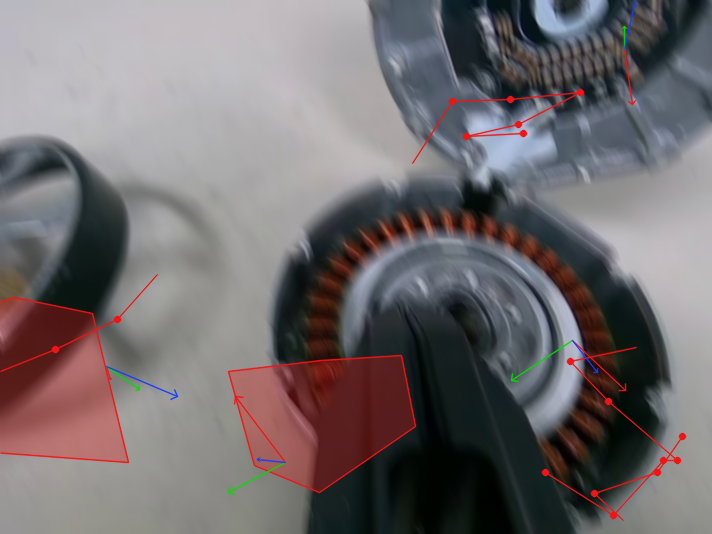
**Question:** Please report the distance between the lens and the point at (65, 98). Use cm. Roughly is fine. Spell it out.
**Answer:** Nineteen centimetres

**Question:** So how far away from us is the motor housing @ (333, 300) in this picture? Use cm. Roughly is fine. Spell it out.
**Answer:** Eleven centimetres

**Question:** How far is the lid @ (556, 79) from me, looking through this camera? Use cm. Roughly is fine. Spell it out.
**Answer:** Eleven centimetres

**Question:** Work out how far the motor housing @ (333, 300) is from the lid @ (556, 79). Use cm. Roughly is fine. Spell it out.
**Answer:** Eight centimetres

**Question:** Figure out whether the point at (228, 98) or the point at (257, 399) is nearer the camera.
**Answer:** The point at (257, 399)

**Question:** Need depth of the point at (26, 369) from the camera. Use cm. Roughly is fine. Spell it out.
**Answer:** Nine centimetres

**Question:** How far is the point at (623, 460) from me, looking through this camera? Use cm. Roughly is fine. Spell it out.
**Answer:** Nine centimetres

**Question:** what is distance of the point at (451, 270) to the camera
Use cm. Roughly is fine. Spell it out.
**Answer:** Twelve centimetres

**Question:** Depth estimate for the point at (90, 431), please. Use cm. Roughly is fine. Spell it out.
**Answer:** Eleven centimetres

